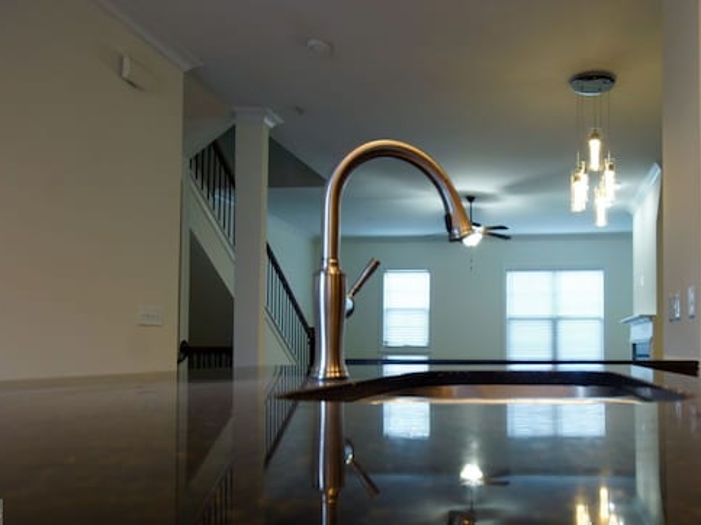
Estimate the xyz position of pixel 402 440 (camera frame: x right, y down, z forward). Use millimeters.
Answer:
(42, 141, 517)

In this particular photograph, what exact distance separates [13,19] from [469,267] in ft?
26.8

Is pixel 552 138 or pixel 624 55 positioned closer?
pixel 624 55

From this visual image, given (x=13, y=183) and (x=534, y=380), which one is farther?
(x=13, y=183)

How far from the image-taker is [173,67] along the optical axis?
396cm

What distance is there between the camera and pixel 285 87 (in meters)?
4.31

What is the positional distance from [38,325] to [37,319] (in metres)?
0.03

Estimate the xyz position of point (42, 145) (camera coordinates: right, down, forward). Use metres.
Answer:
(-1.38, -0.53, 3.04)

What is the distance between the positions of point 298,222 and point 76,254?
601cm

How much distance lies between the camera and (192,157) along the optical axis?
5.44 m

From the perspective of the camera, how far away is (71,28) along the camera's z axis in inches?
126

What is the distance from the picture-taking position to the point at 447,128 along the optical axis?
5050 mm

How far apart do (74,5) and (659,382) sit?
313cm

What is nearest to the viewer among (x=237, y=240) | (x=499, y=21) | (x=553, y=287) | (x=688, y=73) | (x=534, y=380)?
(x=534, y=380)

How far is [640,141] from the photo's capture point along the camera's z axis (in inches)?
206

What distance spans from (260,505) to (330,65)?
12.7 ft

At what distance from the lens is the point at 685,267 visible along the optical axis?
2.62 m

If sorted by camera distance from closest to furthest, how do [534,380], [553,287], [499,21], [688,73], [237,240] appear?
[534,380]
[688,73]
[499,21]
[237,240]
[553,287]

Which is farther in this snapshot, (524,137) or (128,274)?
(524,137)

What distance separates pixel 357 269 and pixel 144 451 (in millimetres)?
10283

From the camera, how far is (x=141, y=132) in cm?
370

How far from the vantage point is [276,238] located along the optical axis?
8.88 m

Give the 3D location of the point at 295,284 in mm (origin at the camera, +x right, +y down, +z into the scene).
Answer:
(-812, 334, 9792)
